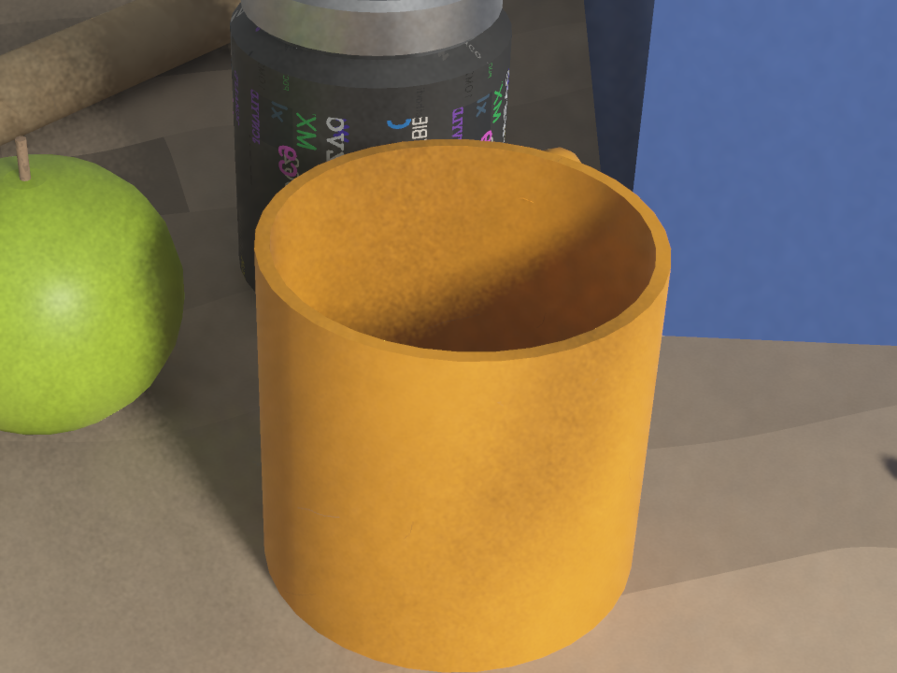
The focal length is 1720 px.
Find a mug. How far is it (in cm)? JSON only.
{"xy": [448, 448], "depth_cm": 32.2}
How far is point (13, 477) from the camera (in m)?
0.40
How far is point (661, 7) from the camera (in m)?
0.41
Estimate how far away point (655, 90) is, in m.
0.42
